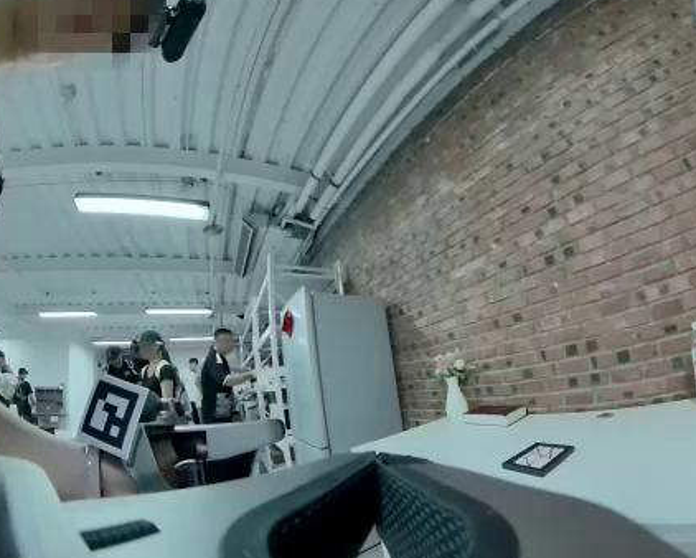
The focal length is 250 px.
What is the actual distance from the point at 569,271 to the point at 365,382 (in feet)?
3.689

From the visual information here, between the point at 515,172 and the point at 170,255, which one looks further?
the point at 170,255

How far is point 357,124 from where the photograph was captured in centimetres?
184.6

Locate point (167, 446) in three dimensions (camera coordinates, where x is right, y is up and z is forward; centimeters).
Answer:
(-16.8, -14.0, 16.7)

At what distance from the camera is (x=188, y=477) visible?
17.3 cm

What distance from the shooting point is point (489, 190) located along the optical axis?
3.532 ft

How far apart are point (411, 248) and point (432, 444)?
44.54 inches

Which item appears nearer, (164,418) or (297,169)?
(164,418)

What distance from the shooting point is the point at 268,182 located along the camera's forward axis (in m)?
2.200

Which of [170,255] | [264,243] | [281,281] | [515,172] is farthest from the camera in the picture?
[170,255]

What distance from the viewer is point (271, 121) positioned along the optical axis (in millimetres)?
1867

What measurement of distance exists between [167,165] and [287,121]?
1018mm

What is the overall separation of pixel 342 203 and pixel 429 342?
5.467ft

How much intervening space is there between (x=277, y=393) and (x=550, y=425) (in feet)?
5.064

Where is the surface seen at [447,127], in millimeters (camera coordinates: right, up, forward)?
(565, 920, 1341)

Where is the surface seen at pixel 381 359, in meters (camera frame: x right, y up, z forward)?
(0.200, -0.478, 1.423)

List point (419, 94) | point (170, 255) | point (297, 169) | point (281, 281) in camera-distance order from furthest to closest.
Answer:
point (170, 255) > point (297, 169) > point (281, 281) > point (419, 94)

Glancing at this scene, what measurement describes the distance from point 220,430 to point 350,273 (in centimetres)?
200.4

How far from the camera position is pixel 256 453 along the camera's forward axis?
20.5cm

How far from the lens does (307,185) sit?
2.032m

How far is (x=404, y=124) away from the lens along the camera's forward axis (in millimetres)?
1624

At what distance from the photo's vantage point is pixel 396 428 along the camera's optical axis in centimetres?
127.2

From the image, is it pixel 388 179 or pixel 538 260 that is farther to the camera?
pixel 388 179
